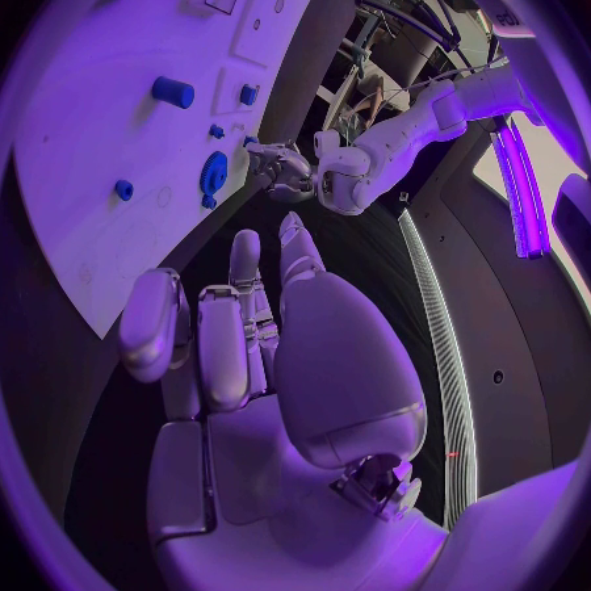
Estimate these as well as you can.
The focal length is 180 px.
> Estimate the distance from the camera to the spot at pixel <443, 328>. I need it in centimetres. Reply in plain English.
It's roughly 131 cm from the lens.
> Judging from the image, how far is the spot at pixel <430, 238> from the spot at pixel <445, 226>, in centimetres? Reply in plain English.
I get 26 cm.
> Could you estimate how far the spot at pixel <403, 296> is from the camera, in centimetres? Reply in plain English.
Close to 148 cm.
